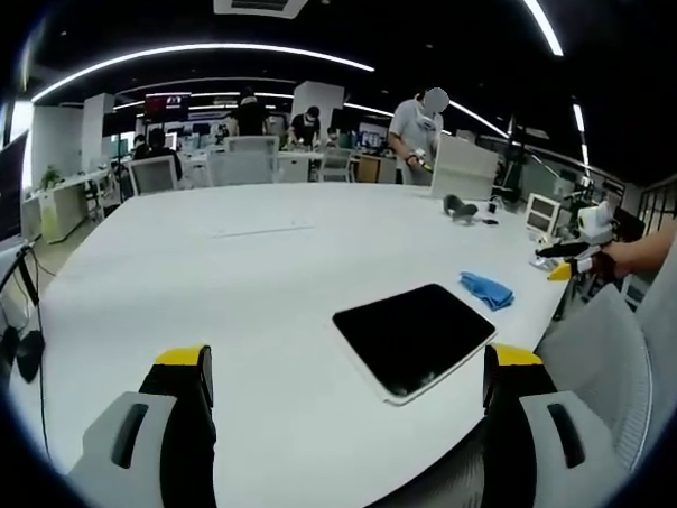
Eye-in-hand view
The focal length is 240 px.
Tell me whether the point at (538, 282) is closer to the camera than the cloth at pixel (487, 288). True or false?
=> false
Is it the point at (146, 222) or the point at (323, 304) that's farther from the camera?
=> the point at (146, 222)
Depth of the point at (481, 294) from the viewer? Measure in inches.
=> 16 in
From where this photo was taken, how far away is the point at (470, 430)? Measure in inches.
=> 7 in
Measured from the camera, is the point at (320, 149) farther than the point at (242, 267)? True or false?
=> true
